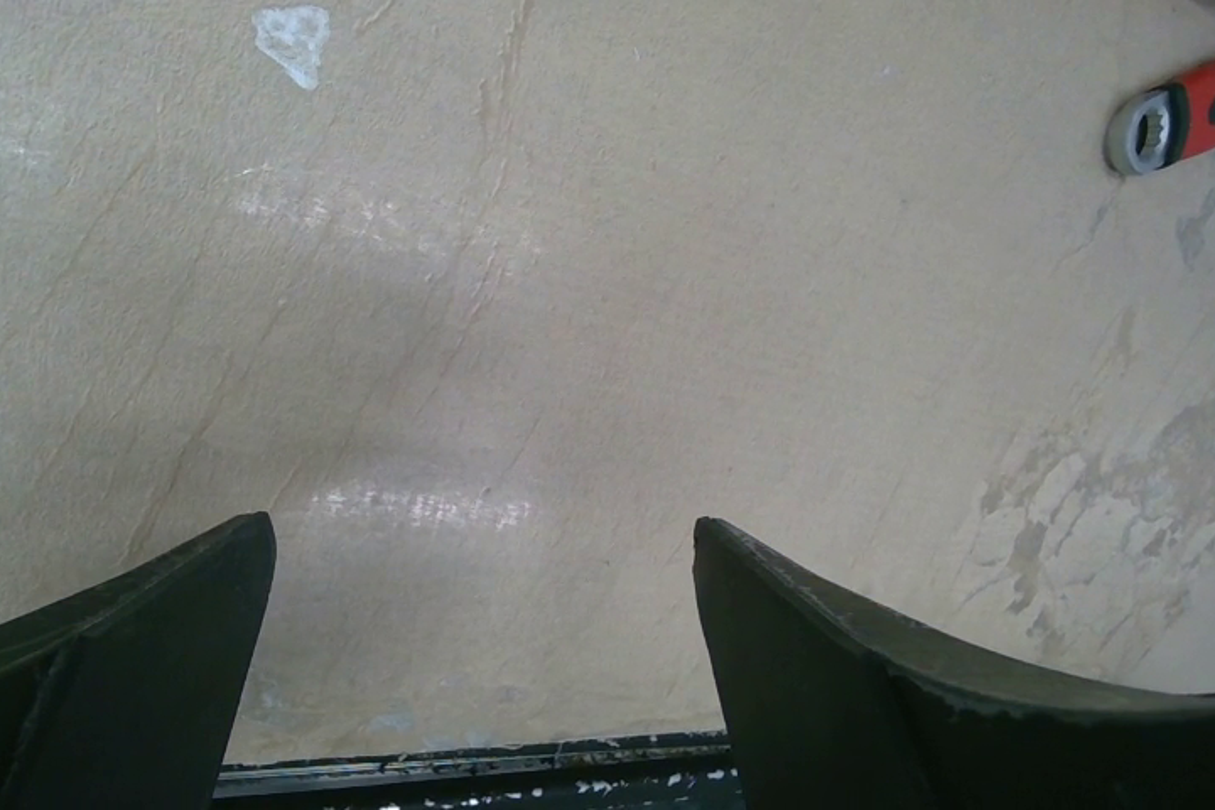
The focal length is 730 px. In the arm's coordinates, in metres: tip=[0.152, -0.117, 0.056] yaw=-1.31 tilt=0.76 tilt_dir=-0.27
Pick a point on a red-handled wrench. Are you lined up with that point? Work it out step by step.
Red-handled wrench: pixel (1166, 125)
Where the gripper would land if lowered vertically: (403, 463)
Error right in the picture ≈ 0.326 m
Error up in the picture ≈ 0.113 m
Picture right, in the arm's axes = (cos(yaw), sin(yaw)) = (cos(-1.31), sin(-1.31)) = (0.258, -0.966)
Picture up, in the arm's axes = (-sin(yaw), cos(yaw)) = (0.966, 0.258)
Move = error right × picture right + error up × picture up = 0.326 × (0.258, -0.966) + 0.113 × (0.966, 0.258) = (0.193, -0.286) m
Target = tip + move = (0.152, -0.117) + (0.193, -0.286) = (0.345, -0.403) m
Distance to move = √(0.193² + (-0.286)²) = 0.345 m
Lined up (within 0.02 m)? 0.345 ≥ 0.02, so no
